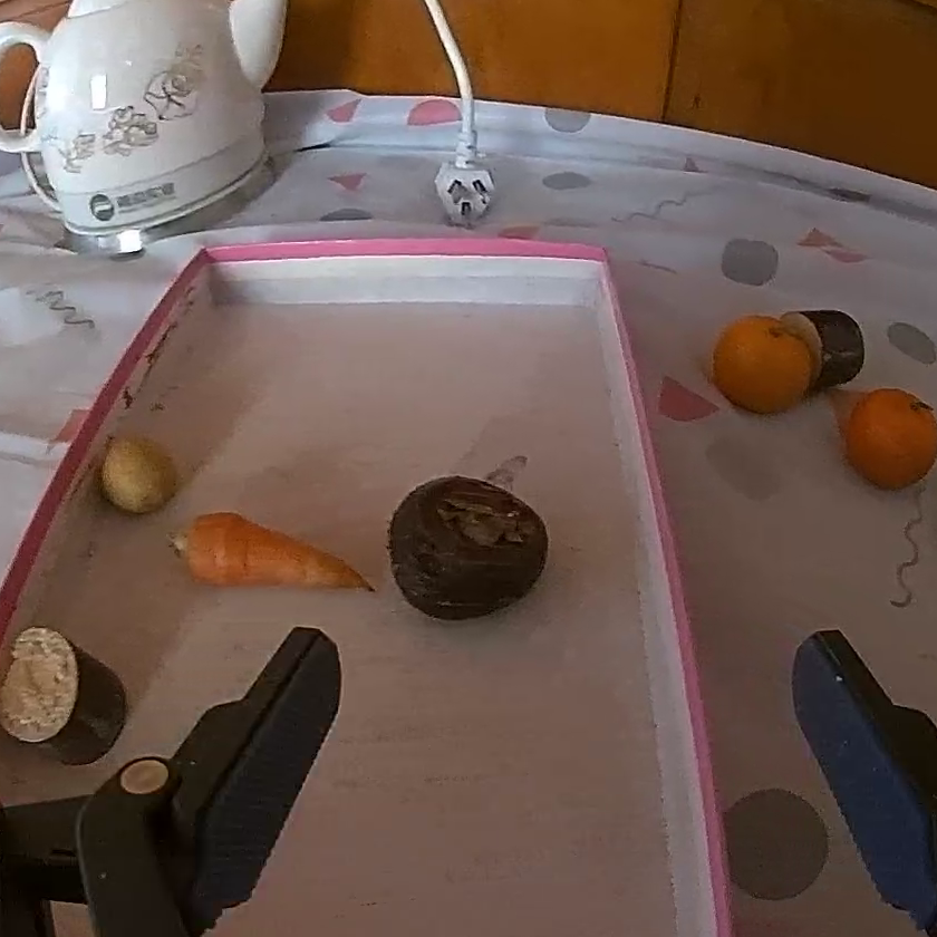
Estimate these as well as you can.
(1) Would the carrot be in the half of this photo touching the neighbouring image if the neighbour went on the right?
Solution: No.
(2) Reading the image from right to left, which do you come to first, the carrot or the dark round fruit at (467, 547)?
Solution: The dark round fruit.
